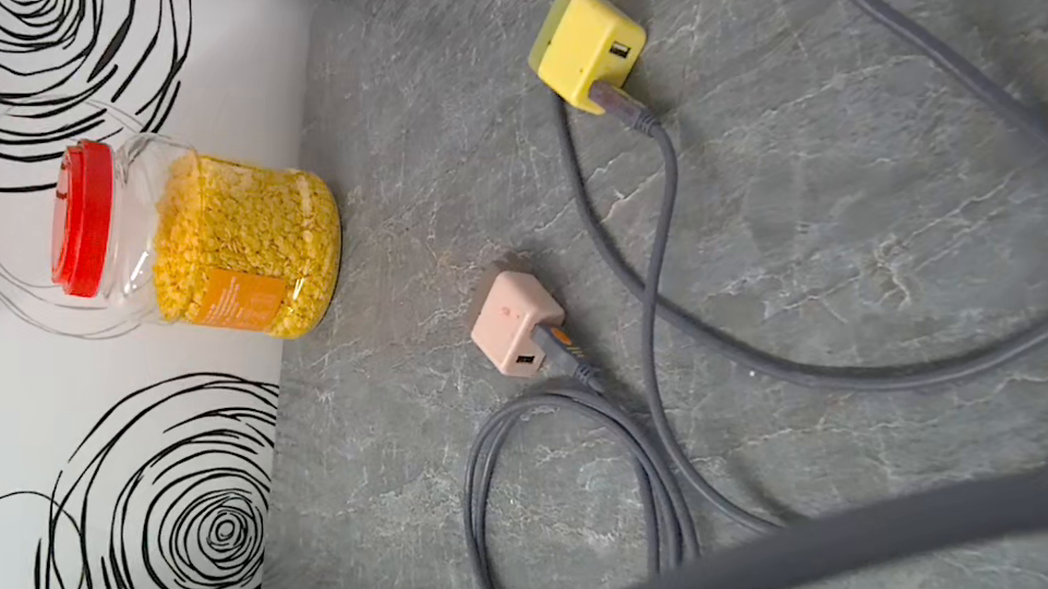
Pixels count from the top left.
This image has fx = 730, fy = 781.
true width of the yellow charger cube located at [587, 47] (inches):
1.9
